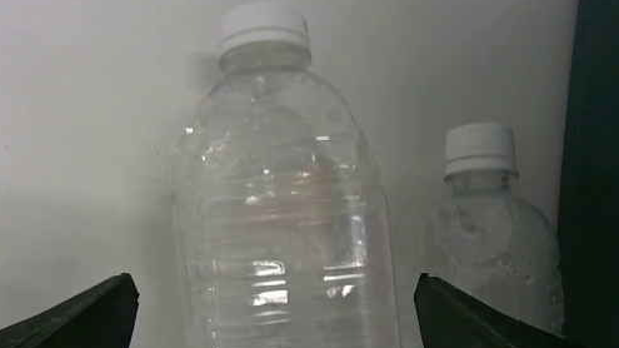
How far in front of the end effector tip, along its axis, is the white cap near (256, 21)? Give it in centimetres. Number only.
10.9
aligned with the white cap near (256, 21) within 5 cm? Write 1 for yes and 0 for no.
1
